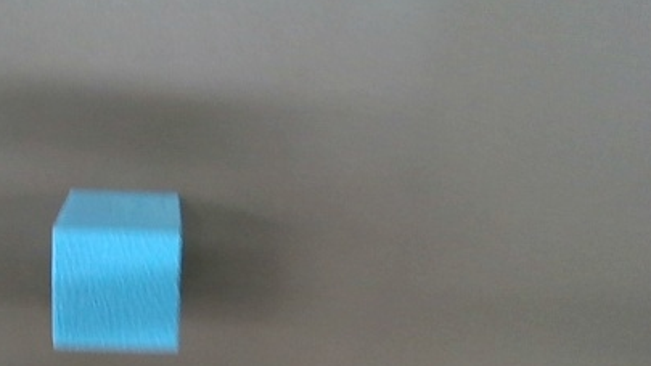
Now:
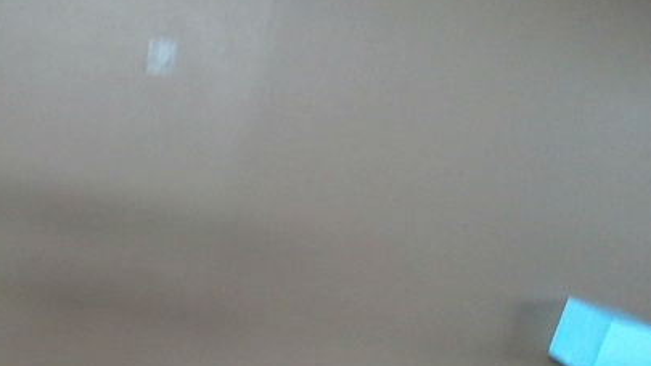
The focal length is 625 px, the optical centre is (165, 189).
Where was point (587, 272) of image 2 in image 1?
out of view
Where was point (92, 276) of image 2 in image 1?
hidden
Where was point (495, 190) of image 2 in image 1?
out of view
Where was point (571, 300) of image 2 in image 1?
out of view
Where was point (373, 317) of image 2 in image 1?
out of view
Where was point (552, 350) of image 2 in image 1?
out of view
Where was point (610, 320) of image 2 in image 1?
out of view
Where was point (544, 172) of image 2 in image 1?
out of view
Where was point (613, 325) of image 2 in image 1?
out of view
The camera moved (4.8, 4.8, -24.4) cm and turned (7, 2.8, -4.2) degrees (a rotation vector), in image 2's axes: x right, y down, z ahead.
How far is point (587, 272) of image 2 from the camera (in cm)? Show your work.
Match in image 1: out of view, so can't triangulate
Estimated depth ~ 62.1 cm
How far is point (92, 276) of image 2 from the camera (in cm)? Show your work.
Match in image 1: hidden, so can't triangulate
Estimated depth ~ 60.0 cm
